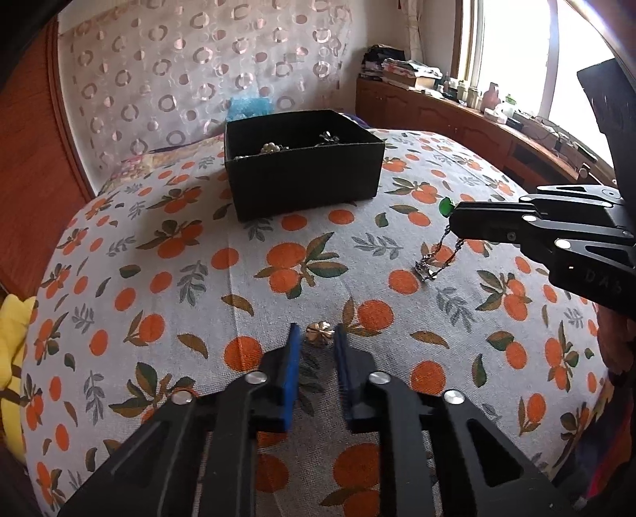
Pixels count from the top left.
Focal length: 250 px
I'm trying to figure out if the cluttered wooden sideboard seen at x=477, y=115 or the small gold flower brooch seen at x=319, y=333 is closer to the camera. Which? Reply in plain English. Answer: Checking the cluttered wooden sideboard seen at x=477, y=115 against the small gold flower brooch seen at x=319, y=333, the one with less depth is the small gold flower brooch.
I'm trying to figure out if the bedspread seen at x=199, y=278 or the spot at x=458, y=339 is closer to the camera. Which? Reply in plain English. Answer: Checking the bedspread seen at x=199, y=278 against the spot at x=458, y=339, the one with less depth is the spot at x=458, y=339.
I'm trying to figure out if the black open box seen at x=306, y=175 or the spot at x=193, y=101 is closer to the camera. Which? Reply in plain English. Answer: Checking the black open box seen at x=306, y=175 against the spot at x=193, y=101, the one with less depth is the black open box seen at x=306, y=175.
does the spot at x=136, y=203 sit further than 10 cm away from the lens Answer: yes
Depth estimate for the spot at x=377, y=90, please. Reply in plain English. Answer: The distance from the camera to the spot at x=377, y=90 is 155.5 cm.
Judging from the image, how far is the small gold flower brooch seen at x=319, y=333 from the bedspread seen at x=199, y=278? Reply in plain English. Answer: Taking depth into account, the small gold flower brooch seen at x=319, y=333 and the bedspread seen at x=199, y=278 are 9.1 cm apart.
